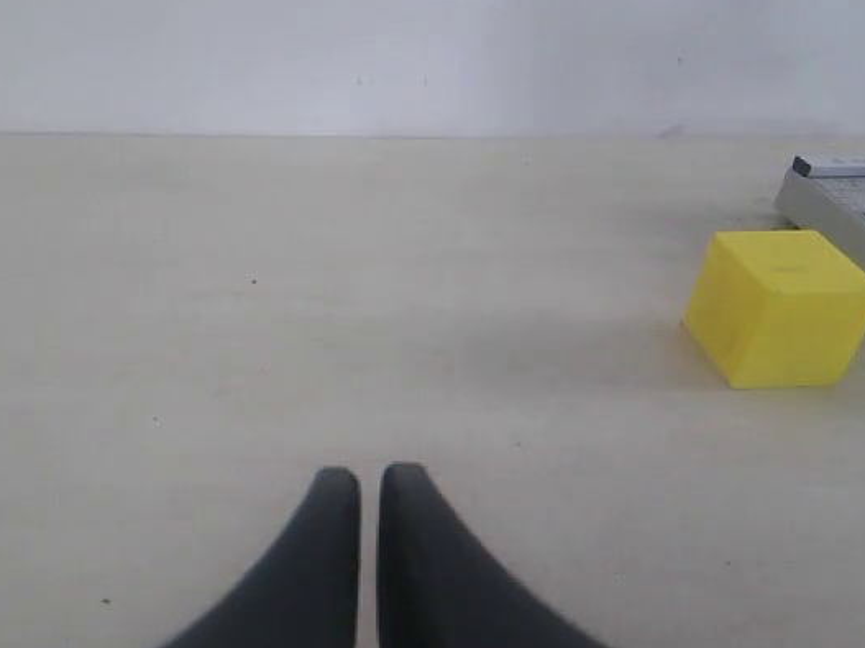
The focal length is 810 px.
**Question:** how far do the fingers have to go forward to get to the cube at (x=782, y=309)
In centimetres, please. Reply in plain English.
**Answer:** The approach depth from the fingertips to the cube at (x=782, y=309) is about 27.3 cm.

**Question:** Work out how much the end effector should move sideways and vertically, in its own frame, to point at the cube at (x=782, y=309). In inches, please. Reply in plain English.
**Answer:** In the gripper's own frame, pointing the fingers straight at the cube at (x=782, y=309) calls for a shift of 7.7 in to the right and 2.1 in down.

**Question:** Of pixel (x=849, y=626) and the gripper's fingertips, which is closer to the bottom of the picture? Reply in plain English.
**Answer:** Pixel (x=849, y=626) is nearer the bottom of the picture than the gripper's fingertips.

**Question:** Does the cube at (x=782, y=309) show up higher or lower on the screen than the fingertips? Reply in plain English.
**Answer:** The cube at (x=782, y=309) is higher in the picture.

